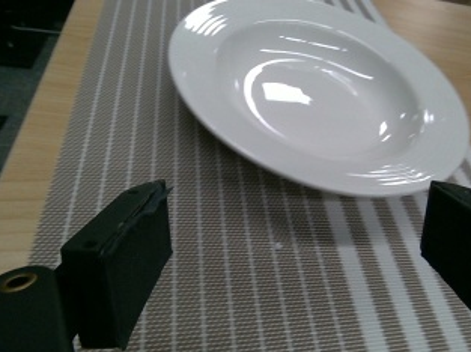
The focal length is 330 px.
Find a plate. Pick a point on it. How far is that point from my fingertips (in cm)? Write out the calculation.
Where the fingertips would meet: at (295, 202), depth ≈ 11.4 cm
Plate: at (313, 91), depth ≈ 26.4 cm
Forward = object depth - fingertip depth = 26.4 - 11.4 = 15.0 cm
Right of the fingertips ≈ 2.7 cm
Down from the fingertips ≈ -8.0 cm
Distance = sqrt(forward^2 + right^2 + down^2) = sqrt(15.0^2 + 2.7^2 + (-8.0)^2) = 17.2 cm
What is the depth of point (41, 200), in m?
0.163
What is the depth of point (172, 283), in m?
0.153
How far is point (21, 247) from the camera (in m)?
0.147
